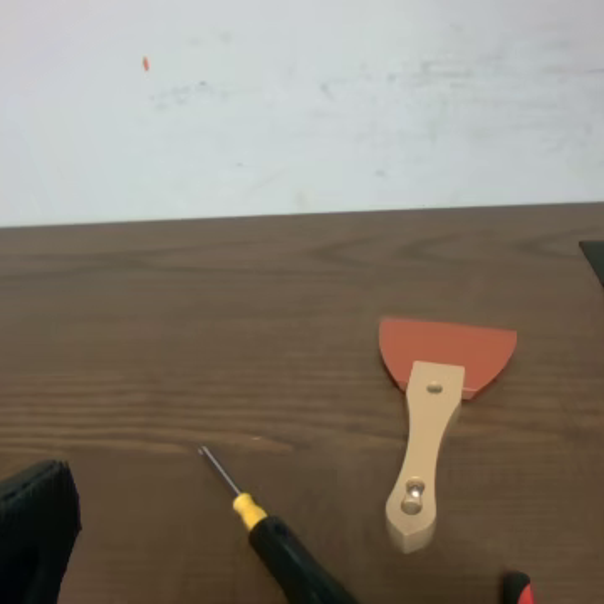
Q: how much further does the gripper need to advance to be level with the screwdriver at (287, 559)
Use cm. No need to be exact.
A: 10 centimetres
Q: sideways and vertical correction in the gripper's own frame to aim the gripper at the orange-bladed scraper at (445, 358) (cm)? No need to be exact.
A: Right 7 centimetres, down 12 centimetres
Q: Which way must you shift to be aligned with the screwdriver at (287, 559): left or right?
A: Left
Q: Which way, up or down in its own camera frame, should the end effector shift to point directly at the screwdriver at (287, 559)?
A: Down
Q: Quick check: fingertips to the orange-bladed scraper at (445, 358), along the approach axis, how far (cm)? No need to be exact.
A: 24 centimetres
